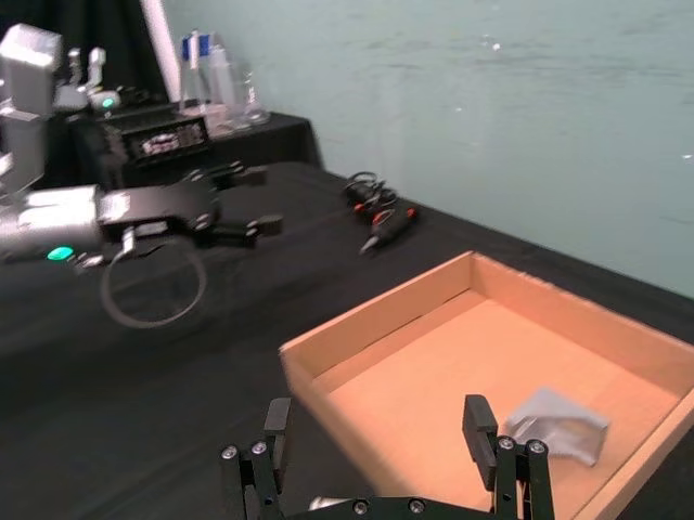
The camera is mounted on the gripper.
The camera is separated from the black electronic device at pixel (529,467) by 0.110 metres.
